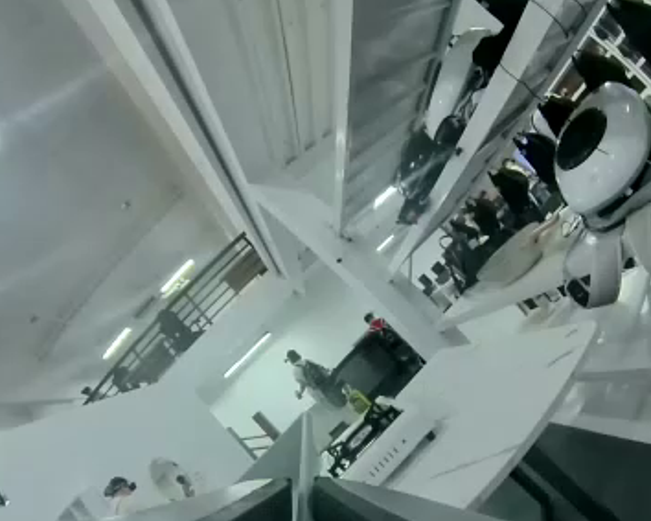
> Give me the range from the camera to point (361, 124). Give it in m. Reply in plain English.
That's 1.13 m.
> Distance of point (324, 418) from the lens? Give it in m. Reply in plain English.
That's 4.30 m.
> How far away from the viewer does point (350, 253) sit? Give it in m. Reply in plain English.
About 1.85 m.
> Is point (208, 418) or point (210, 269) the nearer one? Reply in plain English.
It's point (208, 418).
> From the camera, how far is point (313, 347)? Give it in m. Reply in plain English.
Roughly 4.98 m.
